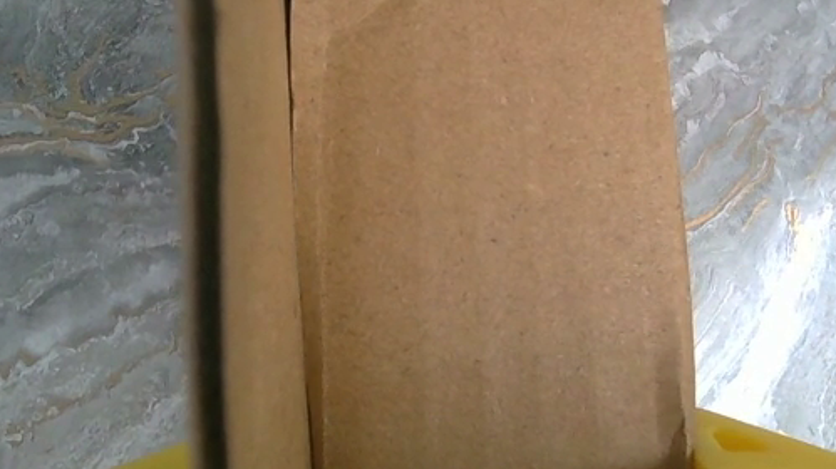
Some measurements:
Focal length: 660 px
> To aim at the cardboard at (458, 146), where should the TCP go, across and up or down in centimeters? Round it. Reply in plain English.
That's 1 centimeter left and 4 centimeters up.
> Distance of the cardboard at (458, 146) from the lens in centimeters? Round it. Reply in plain English.
Roughly 8 centimeters.
